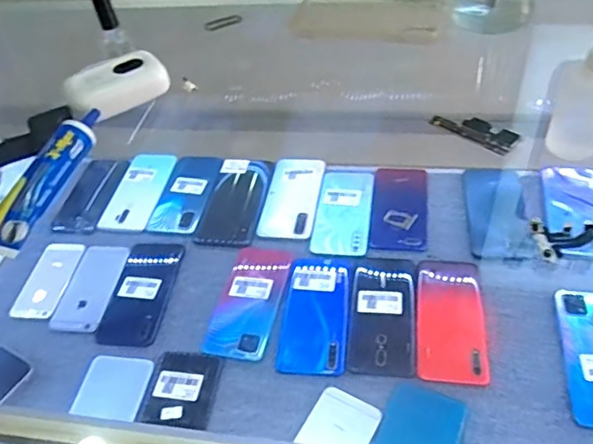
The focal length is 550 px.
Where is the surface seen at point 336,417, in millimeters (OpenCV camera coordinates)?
(40, 196, 558)

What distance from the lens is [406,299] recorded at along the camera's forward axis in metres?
0.646

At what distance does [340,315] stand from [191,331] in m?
0.174

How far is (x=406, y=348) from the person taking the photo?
604 millimetres

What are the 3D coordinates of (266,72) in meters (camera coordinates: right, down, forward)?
(-0.062, -0.308, 1.141)

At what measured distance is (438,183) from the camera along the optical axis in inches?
30.32

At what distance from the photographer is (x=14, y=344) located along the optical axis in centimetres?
66.3

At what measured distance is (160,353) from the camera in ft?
2.069

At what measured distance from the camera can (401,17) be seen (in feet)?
1.895

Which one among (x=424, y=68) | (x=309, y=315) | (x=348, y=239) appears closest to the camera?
(x=309, y=315)

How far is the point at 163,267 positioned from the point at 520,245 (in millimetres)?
450

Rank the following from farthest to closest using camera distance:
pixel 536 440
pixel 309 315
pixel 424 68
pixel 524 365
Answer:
pixel 424 68, pixel 309 315, pixel 524 365, pixel 536 440

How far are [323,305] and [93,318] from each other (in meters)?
0.281

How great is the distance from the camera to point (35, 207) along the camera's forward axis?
408 mm

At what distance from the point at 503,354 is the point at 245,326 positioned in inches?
11.24

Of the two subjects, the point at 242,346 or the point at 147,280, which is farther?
the point at 147,280

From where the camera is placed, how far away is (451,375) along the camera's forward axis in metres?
0.577

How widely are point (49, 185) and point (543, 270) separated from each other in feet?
1.763

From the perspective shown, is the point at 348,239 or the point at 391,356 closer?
the point at 391,356

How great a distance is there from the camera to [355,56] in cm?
117.2

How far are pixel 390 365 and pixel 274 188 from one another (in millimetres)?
318

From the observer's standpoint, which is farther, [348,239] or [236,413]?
[348,239]

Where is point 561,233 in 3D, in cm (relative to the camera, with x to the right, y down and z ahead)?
(32.2, 1.3, 67.3)
